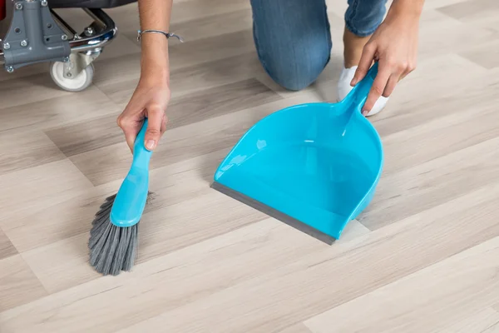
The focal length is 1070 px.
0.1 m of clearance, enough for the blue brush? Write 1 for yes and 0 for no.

1

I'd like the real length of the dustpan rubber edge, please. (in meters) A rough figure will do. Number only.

0.2

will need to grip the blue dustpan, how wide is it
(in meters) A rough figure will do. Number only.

0.2

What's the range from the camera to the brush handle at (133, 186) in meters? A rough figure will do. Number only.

1.5

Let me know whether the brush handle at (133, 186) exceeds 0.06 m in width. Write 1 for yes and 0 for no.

0

